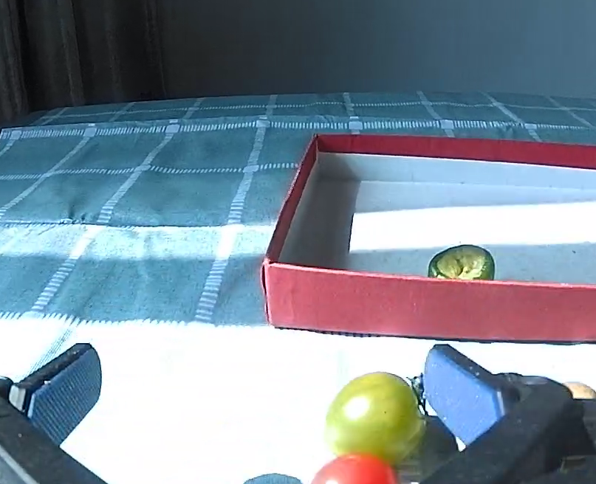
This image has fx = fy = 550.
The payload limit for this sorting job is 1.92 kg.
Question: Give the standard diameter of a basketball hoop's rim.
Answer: 18 inches (about 46 cm)

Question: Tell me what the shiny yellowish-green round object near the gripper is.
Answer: It looks like an unripe tomato.

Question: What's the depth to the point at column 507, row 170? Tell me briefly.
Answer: Estimated at 38.5 centimetres.

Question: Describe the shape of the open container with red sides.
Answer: It is a shallow rectangular tray shape.

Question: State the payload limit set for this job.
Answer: 1.92 kg

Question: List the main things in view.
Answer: Box, two tomatoes, cut green piece, checked cloth, gripper fingers, dark curtain

